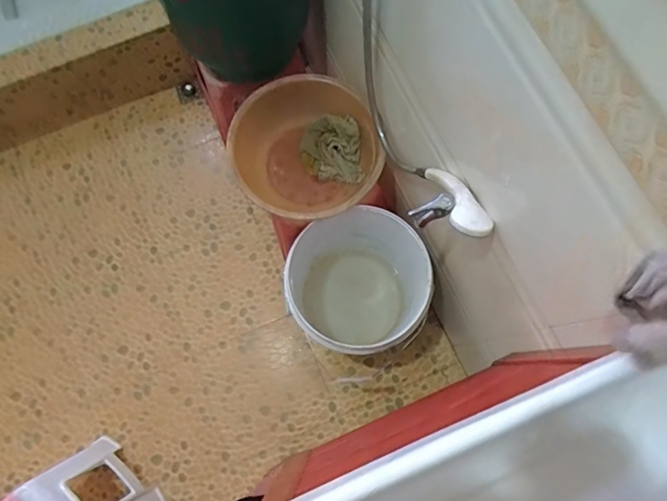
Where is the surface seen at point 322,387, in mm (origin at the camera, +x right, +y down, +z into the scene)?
(-30, 368, 1204)

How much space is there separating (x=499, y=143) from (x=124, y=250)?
111.8 cm

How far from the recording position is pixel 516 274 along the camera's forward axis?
0.691 m

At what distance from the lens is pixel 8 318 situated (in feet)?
4.144

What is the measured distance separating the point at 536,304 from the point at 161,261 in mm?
1009

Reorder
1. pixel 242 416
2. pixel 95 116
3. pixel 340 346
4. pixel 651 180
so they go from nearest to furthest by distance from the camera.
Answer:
pixel 651 180 < pixel 340 346 < pixel 242 416 < pixel 95 116

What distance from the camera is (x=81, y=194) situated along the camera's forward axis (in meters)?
1.386

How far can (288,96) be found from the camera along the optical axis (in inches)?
40.25

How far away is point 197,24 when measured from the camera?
0.959 m

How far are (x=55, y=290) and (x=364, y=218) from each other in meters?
0.907

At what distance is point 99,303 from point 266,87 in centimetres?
76.1

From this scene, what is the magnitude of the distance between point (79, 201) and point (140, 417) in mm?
688

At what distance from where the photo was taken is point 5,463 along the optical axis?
1.168 metres

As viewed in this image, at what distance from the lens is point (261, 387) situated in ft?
3.946

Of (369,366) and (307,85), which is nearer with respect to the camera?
(307,85)

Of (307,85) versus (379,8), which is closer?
(379,8)

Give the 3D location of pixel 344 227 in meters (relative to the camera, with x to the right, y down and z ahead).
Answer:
(0.027, -0.054, 1.061)

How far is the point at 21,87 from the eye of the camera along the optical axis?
1.175 meters

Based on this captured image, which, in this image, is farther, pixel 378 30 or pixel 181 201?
pixel 181 201

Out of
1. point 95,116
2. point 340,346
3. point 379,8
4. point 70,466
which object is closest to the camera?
point 379,8

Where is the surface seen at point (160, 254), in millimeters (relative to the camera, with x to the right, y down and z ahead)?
(-515, 13, 1330)

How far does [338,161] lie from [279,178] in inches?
5.70

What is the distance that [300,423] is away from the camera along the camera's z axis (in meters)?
1.177
